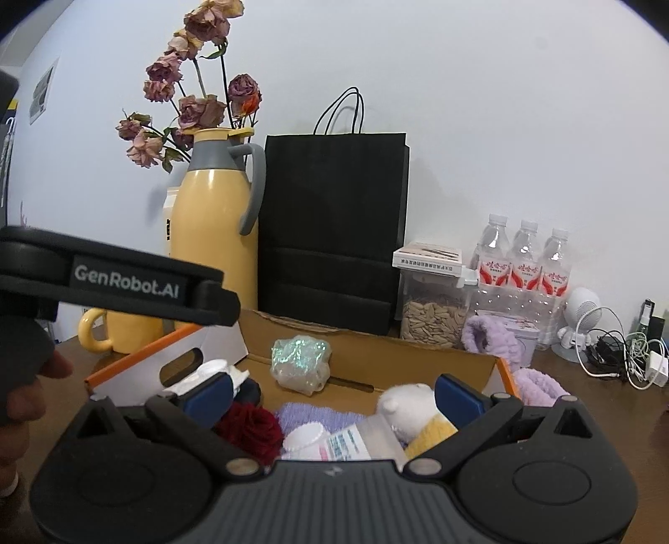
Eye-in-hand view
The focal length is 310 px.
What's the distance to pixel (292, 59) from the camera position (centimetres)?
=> about 53.0 centimetres
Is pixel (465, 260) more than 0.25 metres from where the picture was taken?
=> yes
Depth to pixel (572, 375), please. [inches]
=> about 15.9 inches
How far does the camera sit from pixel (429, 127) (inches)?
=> about 19.7 inches
